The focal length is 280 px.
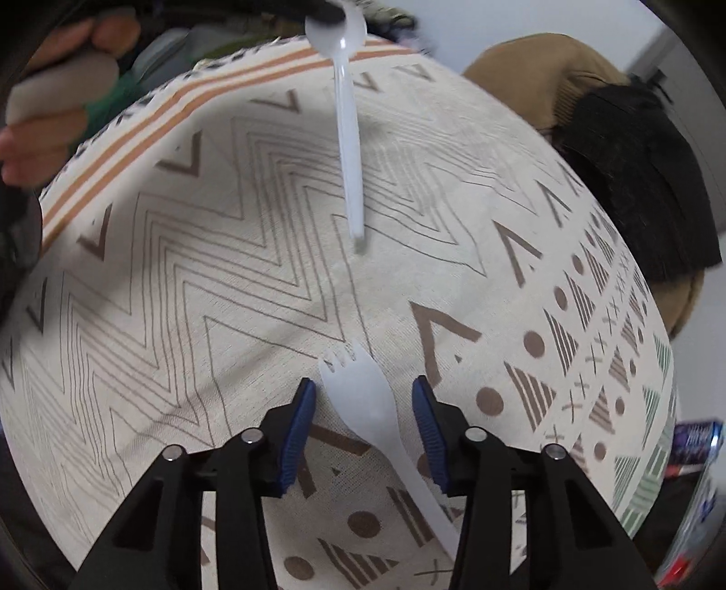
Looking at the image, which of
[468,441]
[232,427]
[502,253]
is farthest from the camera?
[502,253]

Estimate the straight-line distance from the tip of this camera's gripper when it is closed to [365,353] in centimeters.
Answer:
1.7

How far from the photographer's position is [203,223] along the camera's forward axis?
5.30 inches

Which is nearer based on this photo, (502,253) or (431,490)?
(431,490)

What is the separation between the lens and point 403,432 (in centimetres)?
12.7

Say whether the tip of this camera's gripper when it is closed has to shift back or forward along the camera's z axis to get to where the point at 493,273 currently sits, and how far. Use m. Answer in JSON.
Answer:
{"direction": "forward", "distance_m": 0.024}

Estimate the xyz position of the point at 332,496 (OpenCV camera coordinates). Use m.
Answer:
(-0.015, 0.091, 0.114)

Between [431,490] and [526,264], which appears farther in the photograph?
[526,264]

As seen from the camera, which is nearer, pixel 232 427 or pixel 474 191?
pixel 232 427

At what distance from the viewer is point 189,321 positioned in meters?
0.122

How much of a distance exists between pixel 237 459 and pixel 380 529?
99 millimetres

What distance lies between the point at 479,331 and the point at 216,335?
0.450 feet

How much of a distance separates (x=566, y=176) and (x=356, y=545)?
35.7 cm

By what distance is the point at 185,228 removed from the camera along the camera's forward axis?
0.132 meters

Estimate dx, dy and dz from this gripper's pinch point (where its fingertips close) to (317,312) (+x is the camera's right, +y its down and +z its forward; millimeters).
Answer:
(-23, -36, 4)

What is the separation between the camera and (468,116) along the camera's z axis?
0.656 ft

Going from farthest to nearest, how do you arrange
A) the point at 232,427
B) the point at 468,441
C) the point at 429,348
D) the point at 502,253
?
the point at 502,253 → the point at 429,348 → the point at 232,427 → the point at 468,441

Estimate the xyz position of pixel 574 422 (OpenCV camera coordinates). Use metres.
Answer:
(0.149, 0.078, 0.143)

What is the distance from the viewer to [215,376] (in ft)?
0.388

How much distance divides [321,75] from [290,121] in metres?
0.085

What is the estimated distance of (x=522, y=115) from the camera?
244mm

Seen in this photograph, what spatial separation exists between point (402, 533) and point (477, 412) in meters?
0.078

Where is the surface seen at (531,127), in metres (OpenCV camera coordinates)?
(0.196, -0.213, 0.226)

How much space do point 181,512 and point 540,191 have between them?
0.932 feet

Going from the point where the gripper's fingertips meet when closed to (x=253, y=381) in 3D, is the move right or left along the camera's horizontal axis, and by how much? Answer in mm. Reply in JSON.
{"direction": "left", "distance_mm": 53}

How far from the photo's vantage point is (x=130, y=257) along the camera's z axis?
0.123 metres

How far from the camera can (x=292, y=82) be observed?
0.574 ft
